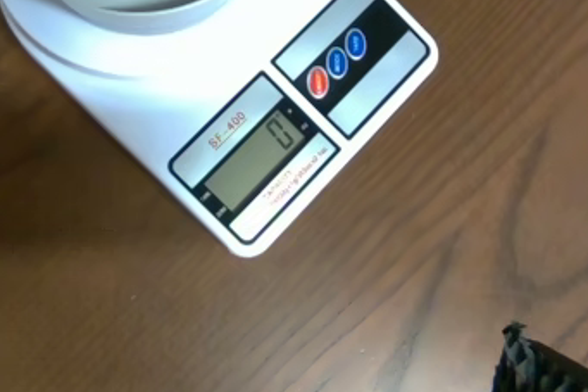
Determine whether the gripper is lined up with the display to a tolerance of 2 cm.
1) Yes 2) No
2)
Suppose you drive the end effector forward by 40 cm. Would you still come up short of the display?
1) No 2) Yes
1)
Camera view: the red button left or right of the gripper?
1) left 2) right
2)
